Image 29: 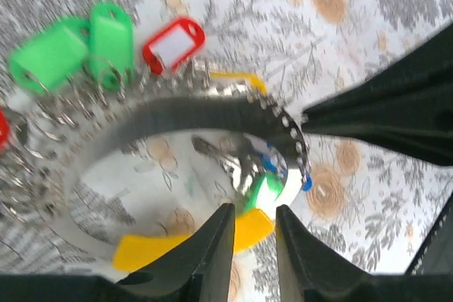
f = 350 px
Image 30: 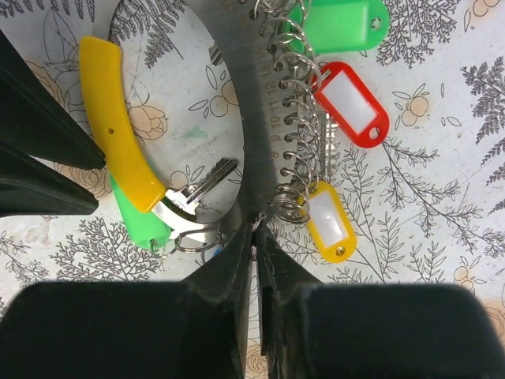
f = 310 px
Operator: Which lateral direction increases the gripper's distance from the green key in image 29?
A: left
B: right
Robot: B
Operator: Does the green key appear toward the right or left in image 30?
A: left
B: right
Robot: B
